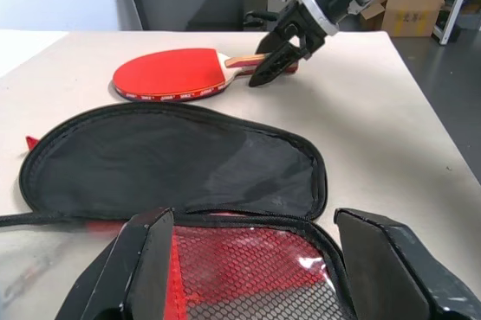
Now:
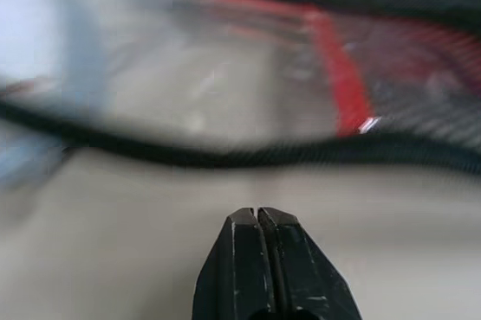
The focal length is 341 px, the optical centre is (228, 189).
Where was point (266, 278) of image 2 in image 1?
on the gripper
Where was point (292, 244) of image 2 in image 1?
on the gripper
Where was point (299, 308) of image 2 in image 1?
on the gripper
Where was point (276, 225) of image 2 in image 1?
on the gripper
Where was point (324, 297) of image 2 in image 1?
on the gripper
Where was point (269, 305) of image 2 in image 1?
on the gripper
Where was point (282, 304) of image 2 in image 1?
on the gripper
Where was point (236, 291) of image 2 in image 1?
on the gripper
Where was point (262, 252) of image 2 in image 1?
on the gripper
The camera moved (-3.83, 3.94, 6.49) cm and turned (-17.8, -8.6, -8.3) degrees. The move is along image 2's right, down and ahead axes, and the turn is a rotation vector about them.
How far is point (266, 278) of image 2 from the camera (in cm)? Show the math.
In image 1: it moves with the camera, so can't triangulate
Estimated depth ~ 6.4 cm
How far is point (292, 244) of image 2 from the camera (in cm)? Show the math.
In image 1: it moves with the camera, so can't triangulate
Estimated depth ~ 7.2 cm
